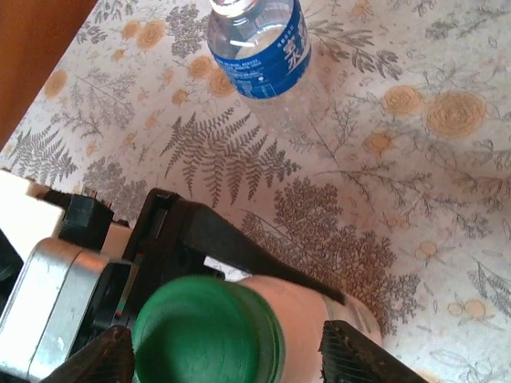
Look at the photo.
If the two objects were slid sideways until they lined up along the camera's line of sight, which would be blocked from view, the green cap seen at <207, 339> or the bottle seen at <258, 40>?
A: the green cap B: the bottle

B

Suppose a haze effect is added that grows stronger toward the top of the picture; which of the green cap seen at <207, 339> or the bottle seen at <258, 40> looks hazier?
A: the bottle B: the green cap

A

